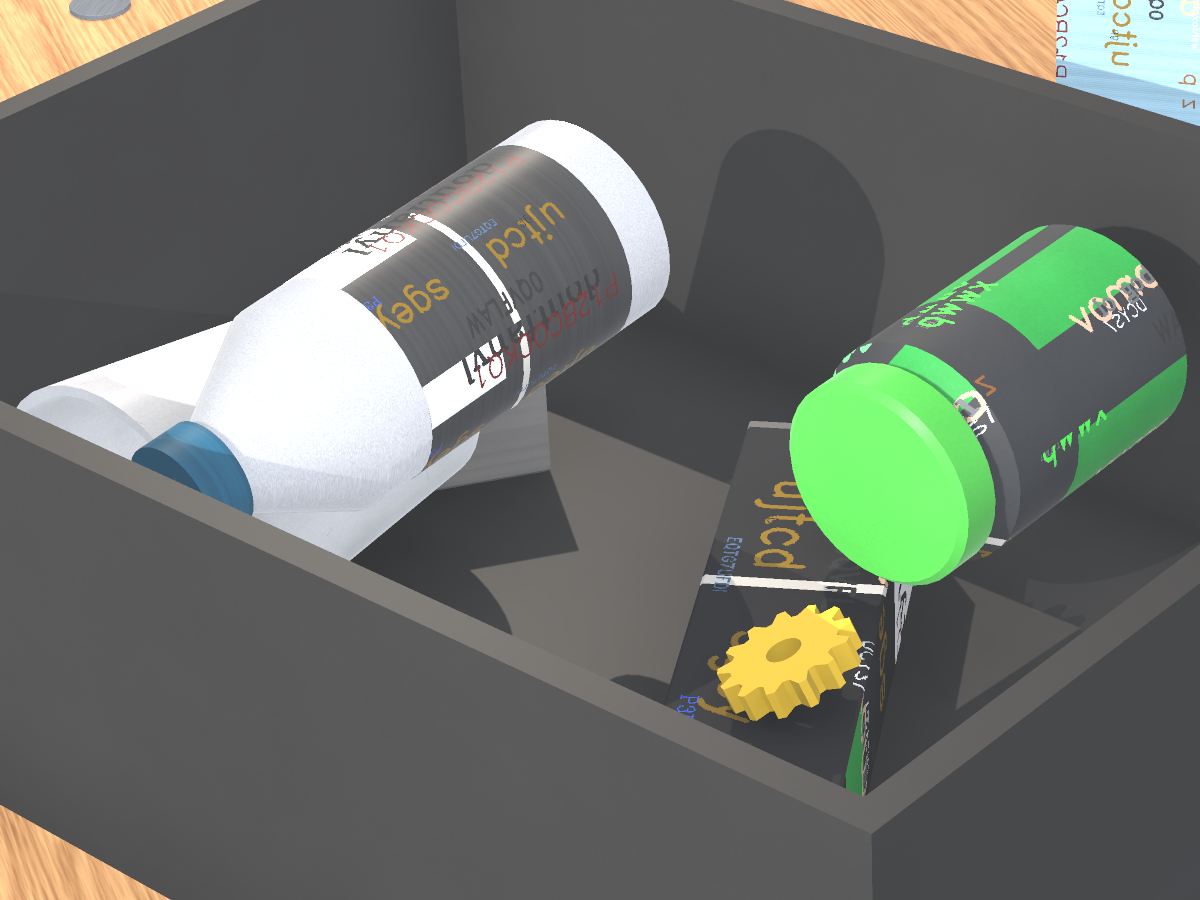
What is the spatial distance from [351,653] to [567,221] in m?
0.17

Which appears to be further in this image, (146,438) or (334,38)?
(334,38)

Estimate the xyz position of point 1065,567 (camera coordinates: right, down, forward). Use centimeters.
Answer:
(12.7, 3.2, 101.8)

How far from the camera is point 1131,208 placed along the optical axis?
3.283 feet

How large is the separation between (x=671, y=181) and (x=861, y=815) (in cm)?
42.1

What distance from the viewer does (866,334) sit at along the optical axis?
3.574 ft

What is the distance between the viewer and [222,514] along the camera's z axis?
2.747 ft

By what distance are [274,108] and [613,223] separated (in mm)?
183

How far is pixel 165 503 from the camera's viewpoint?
84.3 cm

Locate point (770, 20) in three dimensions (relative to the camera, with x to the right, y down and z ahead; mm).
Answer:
(49, -123, 1063)

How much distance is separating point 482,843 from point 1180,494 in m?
0.30

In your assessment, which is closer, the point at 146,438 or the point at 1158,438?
the point at 146,438

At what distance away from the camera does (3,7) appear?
4.568 feet

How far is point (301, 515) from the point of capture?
96.3 centimetres

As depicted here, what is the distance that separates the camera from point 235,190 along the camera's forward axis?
1.10m

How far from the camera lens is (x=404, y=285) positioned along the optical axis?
924 mm

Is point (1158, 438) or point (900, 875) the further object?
point (1158, 438)
